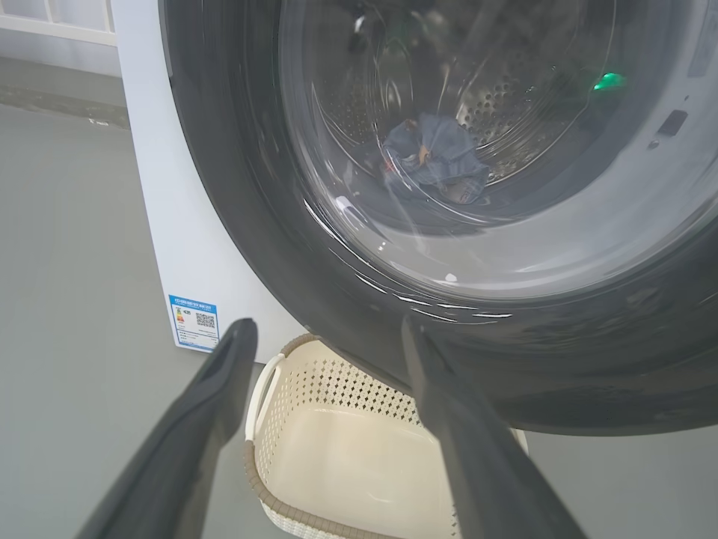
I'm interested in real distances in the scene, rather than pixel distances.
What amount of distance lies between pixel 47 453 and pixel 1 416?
8.6 centimetres

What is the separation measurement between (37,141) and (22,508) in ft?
2.926

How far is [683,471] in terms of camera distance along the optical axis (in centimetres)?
58.1

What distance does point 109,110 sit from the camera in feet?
3.012

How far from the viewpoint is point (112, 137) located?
3.067ft

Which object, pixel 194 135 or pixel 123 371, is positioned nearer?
pixel 194 135

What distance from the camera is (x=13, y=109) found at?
3.092 ft

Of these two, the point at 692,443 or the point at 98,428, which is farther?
the point at 692,443

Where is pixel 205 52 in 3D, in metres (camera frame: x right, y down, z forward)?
(-0.117, -0.165, 0.266)

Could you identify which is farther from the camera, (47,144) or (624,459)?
(47,144)

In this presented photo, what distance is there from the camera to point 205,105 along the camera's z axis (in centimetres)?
28.9

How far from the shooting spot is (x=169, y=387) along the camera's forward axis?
51.0 centimetres

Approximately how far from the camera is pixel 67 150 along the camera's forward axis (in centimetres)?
85.4

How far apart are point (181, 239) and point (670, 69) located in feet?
1.601

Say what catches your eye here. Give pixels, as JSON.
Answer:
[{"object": "drum", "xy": [520, 104]}]

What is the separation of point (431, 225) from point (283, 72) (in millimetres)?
211

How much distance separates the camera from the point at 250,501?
0.431m

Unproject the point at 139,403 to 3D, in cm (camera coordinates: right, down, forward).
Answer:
(-29.9, 18.4, 48.4)
